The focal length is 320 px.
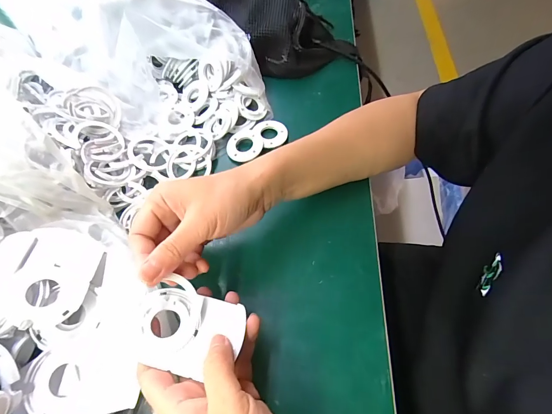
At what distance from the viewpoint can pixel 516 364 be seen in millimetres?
222

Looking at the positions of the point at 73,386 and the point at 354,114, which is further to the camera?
the point at 354,114

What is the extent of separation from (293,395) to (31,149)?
304 mm

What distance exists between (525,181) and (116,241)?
33.0cm

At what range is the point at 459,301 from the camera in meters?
0.309

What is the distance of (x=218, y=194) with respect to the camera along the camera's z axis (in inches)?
9.52

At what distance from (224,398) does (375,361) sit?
0.473ft

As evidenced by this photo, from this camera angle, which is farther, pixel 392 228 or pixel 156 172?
pixel 392 228

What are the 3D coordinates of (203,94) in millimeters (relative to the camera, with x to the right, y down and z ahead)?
(-98, -151, 424)

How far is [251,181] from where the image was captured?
25.2cm

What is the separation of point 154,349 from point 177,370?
2.2 cm

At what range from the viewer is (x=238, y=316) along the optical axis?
24.3cm

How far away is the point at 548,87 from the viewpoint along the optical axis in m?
0.205

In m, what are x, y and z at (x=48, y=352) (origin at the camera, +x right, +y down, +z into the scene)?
(-0.179, 0.114, 0.244)

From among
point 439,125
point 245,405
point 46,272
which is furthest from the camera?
point 439,125

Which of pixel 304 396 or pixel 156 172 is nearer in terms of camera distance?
pixel 304 396

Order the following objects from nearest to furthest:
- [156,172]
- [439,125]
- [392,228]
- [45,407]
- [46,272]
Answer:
[45,407]
[46,272]
[439,125]
[156,172]
[392,228]

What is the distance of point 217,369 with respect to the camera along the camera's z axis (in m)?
0.192

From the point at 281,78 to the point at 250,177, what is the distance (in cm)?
27.8

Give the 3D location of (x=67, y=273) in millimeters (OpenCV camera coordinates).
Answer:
(-177, 56, 265)

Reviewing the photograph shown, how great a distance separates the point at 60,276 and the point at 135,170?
14.0 cm

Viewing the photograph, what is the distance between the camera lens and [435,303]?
0.363 metres

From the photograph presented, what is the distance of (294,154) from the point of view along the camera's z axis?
28.1 cm
